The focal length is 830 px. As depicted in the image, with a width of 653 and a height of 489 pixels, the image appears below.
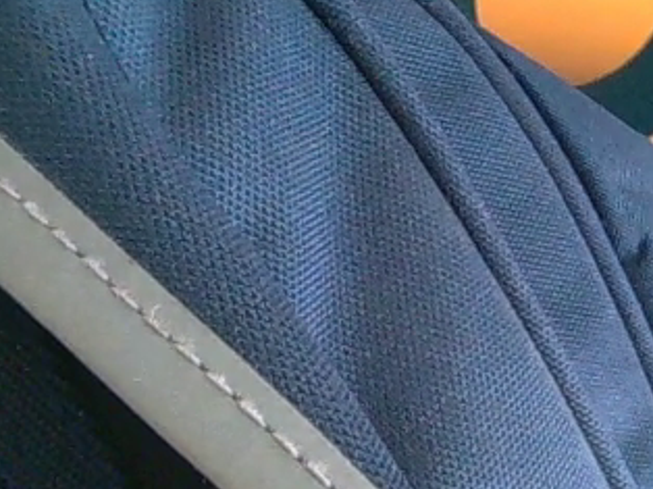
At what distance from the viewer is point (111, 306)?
7.3 cm

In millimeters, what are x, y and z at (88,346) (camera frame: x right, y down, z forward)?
(-20, 9, 72)

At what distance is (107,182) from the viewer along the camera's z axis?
3.22 inches

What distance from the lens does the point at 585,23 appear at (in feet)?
2.439

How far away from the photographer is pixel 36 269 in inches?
2.89

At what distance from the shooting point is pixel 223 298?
0.080 m

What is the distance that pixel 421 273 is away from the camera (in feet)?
0.350

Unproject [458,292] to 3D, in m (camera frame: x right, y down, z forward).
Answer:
(0.018, 0.006, 0.108)

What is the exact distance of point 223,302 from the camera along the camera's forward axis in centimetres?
8.0

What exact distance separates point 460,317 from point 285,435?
0.040 meters

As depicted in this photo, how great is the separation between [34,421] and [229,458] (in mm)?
32

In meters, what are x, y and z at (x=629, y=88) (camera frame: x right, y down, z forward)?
(0.277, -0.144, 0.734)

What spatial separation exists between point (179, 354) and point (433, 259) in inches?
1.78

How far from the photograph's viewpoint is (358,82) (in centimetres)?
11.7

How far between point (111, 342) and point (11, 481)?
32 mm

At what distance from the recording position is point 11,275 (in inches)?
2.89

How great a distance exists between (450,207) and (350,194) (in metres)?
0.018
